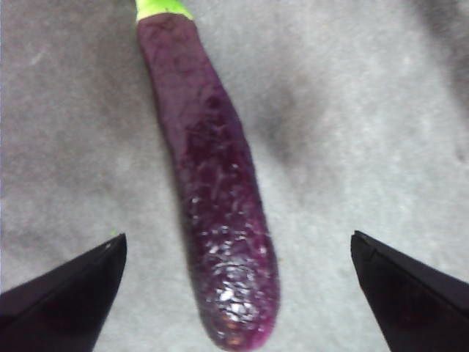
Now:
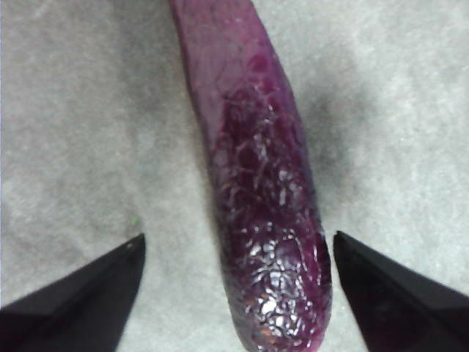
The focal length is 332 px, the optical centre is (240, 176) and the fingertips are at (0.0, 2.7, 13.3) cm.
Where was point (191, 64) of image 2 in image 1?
[161, 103]
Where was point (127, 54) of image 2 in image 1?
[109, 94]
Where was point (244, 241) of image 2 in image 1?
[205, 241]
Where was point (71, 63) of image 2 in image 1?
[61, 100]
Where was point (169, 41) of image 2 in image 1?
[143, 83]
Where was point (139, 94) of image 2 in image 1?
[118, 125]
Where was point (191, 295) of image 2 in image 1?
[163, 298]
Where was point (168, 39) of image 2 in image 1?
[142, 82]
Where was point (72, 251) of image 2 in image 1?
[58, 259]
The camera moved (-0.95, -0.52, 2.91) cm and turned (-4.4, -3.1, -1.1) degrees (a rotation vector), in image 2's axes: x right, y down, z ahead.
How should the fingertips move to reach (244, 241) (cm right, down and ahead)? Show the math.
Match in image 1: (205, 241)
Lens distortion: small
With the camera's turn undone = (205, 241) rotated by (4.4, 3.1, 1.1) degrees = (222, 214)
Disparity in y = 214 − 241 = -27 px
Pixels from centre = 214 − 176 = 38 px
Depth = (focal length × move down − pixels from centre × move ahead) ÷ disparity = (332 × (-0.52) − 38 × 2.91) ÷ (-27) = (-172.64 − 110.58) ÷ (-27) = -283.22 ÷ (-27) = 10.5 cm
Right of the camera = (x − centre x) × depth ÷ focal length = (244 − 240) × 10.5 ÷ 332 = 0.1 cm
Down from the camera = (y − centre y) × depth ÷ focal length = (241 − 176) × 10.5 ÷ 332 = 2.1 cm
Offset = (right, down, depth) − fingertips = (0.1, 2.1, 10.5) − (0.0, 2.7, 13.3) = (0.1, -0.6, -2.8) cm
Would closing now pinch that exact spot? maybe
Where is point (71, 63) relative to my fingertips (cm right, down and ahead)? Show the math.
Match in image 1: (61, 100)
Lens distortion: small
With the camera's turn undone = (61, 100) rotated by (4.4, 3.1, 1.1) degrees = (82, 72)
Disparity in x = 82 − 71 = 11 px
Pixels from centre = 82 − 240 = -158 px
Depth = (focal length × move right − pixels from centre × move ahead) ÷ disparity = (332 × (-0.95) − (-158) × 2.91) ÷ 11 = (-315.4 − (-459.78)) ÷ 11 = 144.38 ÷ 11 = 13.1 cm
Right of the camera = (x − centre x) × depth ÷ focal length = (71 − 240) × 13.1 ÷ 332 = -6.7 cm
Down from the camera = (y − centre y) × depth ÷ focal length = (63 − 176) × 13.1 ÷ 332 = -4.5 cm
Offset = (right, down, depth) − fingertips = (-6.7, -4.5, 13.1) − (0.0, 2.7, 13.3) = (-6.7, -7.2, -0.2) cm
Would closing now pinch that exact spot? no
